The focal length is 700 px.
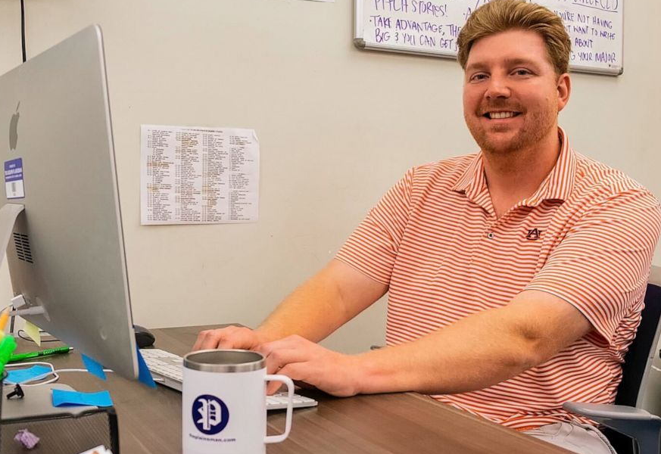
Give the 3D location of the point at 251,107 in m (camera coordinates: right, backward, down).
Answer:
(-0.20, -1.80, -0.31)

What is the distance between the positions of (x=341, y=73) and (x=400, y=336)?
2.61 ft

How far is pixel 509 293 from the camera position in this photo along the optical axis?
1298 millimetres

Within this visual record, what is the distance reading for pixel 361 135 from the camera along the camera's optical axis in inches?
76.3

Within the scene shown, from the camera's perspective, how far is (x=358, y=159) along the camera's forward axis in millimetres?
1939

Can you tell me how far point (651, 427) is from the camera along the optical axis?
1080 mm

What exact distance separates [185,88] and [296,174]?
362 mm

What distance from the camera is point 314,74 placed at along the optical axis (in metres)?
1.87

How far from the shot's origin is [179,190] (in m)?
1.73

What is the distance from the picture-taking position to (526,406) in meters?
1.22

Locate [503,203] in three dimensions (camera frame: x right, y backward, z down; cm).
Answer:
(34, -140, -5)

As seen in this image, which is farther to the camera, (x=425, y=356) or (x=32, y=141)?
(x=425, y=356)

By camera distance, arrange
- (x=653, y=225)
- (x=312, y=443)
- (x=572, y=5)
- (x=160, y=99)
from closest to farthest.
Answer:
(x=312, y=443)
(x=653, y=225)
(x=160, y=99)
(x=572, y=5)

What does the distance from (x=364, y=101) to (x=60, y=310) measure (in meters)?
1.27

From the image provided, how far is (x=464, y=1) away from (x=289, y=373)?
1.45 meters

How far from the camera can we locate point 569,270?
1135 mm

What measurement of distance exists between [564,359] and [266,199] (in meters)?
0.89

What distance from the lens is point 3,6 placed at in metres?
1.56

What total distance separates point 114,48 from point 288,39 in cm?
44

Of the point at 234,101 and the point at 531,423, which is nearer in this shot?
the point at 531,423

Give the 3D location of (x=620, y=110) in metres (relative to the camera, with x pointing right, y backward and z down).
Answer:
(0.94, -2.29, -0.38)

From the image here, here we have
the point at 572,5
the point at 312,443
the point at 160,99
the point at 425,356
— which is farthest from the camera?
the point at 572,5

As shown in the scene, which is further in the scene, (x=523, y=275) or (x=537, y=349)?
(x=523, y=275)
